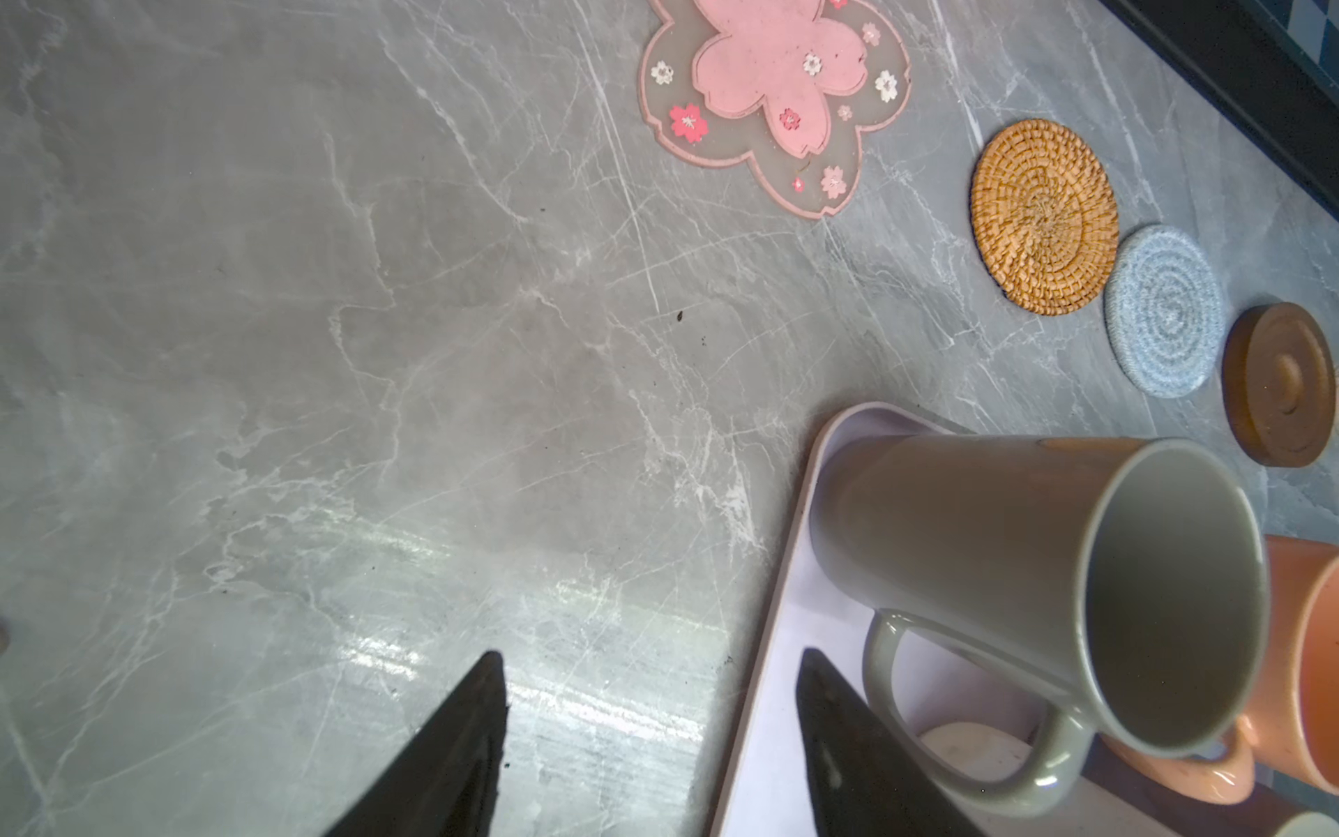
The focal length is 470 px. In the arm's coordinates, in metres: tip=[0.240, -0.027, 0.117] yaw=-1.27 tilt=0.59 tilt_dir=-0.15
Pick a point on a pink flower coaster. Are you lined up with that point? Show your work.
Pink flower coaster: at (769, 79)
Going straight down, the gripper lands at: (574, 557)
Offset right in the image ≈ 0.092 m
Offset up in the image ≈ 0.211 m
Image right, in the arm's axes = (cos(yaw), sin(yaw)) = (cos(-1.27), sin(-1.27)) = (0.296, -0.955)
Image up, in the arm's axes = (-sin(yaw), cos(yaw)) = (0.955, 0.296)
Move = offset right × image right + offset up × image up = 0.092 × (0.296, -0.955) + 0.211 × (0.955, 0.296) = (0.229, -0.025) m
Target = tip + move = (0.240, -0.027) + (0.229, -0.025) = (0.469, -0.052) m
Length of the move = √(0.229² + (-0.025)²) = 0.230 m
Lined up (within 0.02 m)? 0.230 ≥ 0.02, so no
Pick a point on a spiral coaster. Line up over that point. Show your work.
Spiral coaster: at (1164, 294)
Going straight down, the gripper lands at: (574, 557)
Offset right in the image ≈ 0.374 m
Offset up in the image ≈ 0.133 m
Image right, in the arm's axes = (cos(yaw), sin(yaw)) = (cos(-1.27), sin(-1.27)) = (0.296, -0.955)
Image up, in the arm's axes = (-sin(yaw), cos(yaw)) = (0.955, 0.296)
Move = offset right × image right + offset up × image up = 0.374 × (0.296, -0.955) + 0.133 × (0.955, 0.296) = (0.238, -0.318) m
Target = tip + move = (0.240, -0.027) + (0.238, -0.318) = (0.478, -0.345) m
Length of the move = √(0.238² + (-0.318)²) = 0.397 m
Lined up to begin with (within 0.02 m)? 0.397 ≥ 0.02, so no
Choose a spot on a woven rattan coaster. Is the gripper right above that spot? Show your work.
Woven rattan coaster: at (1043, 199)
Going straight down, the gripper lands at: (574, 557)
Offset right in the image ≈ 0.271 m
Offset up in the image ≈ 0.179 m
Image right, in the arm's axes = (cos(yaw), sin(yaw)) = (cos(-1.27), sin(-1.27)) = (0.296, -0.955)
Image up, in the arm's axes = (-sin(yaw), cos(yaw)) = (0.955, 0.296)
Move = offset right × image right + offset up × image up = 0.271 × (0.296, -0.955) + 0.179 × (0.955, 0.296) = (0.251, -0.206) m
Target = tip + move = (0.240, -0.027) + (0.251, -0.206) = (0.491, -0.233) m
Length of the move = √(0.251² + (-0.206)²) = 0.325 m
Lined up (within 0.02 m)? 0.325 ≥ 0.02, so no
